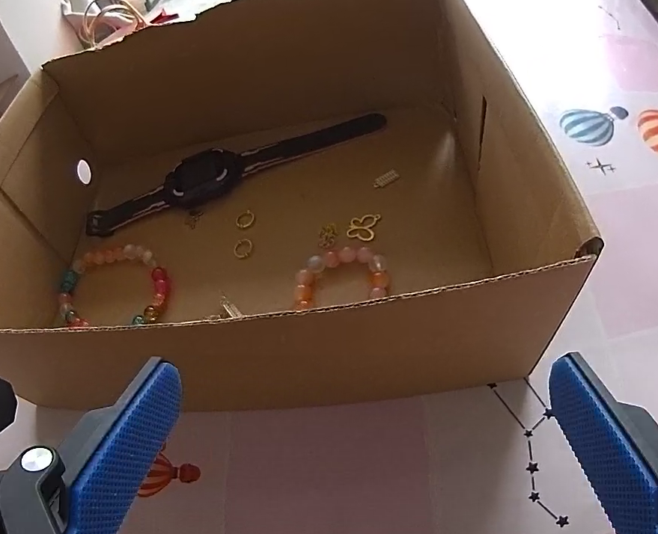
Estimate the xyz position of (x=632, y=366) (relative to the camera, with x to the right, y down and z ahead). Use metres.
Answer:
(0.163, 0.057, 0.205)

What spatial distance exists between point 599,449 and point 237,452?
195mm

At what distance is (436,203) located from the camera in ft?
0.955

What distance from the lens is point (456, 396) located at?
222mm

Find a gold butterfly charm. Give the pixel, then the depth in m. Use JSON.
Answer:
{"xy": [364, 227], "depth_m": 0.291}

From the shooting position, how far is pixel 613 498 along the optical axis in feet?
0.224

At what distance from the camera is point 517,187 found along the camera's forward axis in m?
0.187

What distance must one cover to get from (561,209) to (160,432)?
0.457ft

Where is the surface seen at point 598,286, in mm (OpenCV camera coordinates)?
(156, 14, 234)

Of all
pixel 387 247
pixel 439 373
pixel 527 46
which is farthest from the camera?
pixel 527 46

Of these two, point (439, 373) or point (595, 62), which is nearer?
point (439, 373)

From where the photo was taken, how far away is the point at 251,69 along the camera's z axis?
0.316m

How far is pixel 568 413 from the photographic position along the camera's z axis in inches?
3.68

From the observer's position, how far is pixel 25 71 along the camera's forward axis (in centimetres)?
107.2

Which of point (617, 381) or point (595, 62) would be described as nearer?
point (617, 381)

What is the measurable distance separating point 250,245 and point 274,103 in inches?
4.71

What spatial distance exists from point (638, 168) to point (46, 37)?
1609 millimetres

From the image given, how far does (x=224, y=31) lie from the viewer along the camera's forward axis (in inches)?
11.42
